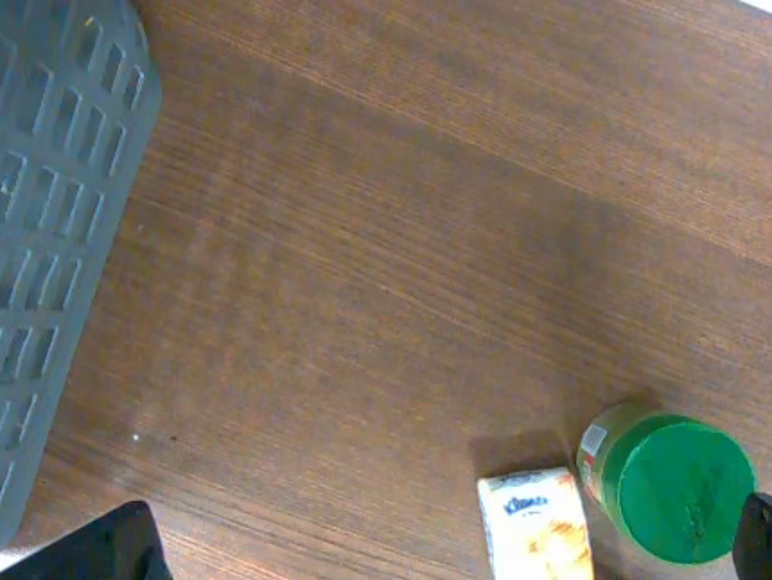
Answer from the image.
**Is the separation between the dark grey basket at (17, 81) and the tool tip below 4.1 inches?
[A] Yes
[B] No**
B

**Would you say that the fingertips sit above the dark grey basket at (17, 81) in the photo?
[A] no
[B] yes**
A

